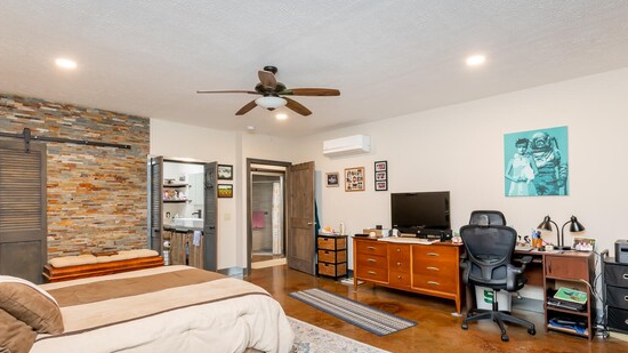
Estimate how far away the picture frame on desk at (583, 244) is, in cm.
356.6
